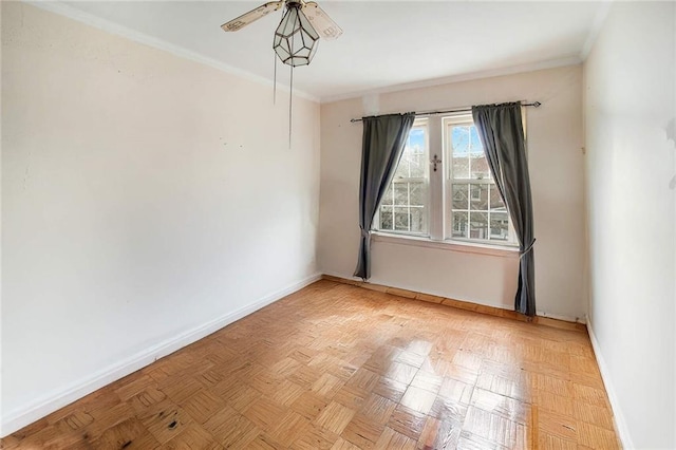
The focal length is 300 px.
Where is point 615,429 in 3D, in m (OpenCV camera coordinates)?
(1.48, 1.09, 1.62)

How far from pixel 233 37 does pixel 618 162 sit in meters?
2.67

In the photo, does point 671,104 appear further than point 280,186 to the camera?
No

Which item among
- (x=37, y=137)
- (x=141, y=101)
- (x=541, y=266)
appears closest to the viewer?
(x=37, y=137)

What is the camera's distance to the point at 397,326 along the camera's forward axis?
286 cm

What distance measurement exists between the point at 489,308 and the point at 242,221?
107 inches

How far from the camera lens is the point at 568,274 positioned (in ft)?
9.27

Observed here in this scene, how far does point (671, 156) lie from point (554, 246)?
205 cm

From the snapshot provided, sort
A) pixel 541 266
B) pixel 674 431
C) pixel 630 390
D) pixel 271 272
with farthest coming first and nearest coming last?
1. pixel 271 272
2. pixel 541 266
3. pixel 630 390
4. pixel 674 431

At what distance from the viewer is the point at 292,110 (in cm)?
362

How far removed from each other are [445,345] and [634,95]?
2010 mm

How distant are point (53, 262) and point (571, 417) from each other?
3.17m

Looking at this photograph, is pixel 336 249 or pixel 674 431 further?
pixel 336 249

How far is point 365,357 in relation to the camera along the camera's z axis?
236 centimetres

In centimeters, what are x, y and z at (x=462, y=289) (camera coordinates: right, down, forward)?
(137, 72, 334)

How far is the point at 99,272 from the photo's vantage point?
80.5 inches

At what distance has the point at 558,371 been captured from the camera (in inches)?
84.6

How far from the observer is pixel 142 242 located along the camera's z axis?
2270 millimetres

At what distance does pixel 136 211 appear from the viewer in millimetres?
2229

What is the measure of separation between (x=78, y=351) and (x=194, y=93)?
2072mm

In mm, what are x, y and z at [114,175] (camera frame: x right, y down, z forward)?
(-1548, -340, 2102)

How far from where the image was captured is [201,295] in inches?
107

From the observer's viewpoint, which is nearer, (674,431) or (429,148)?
(674,431)
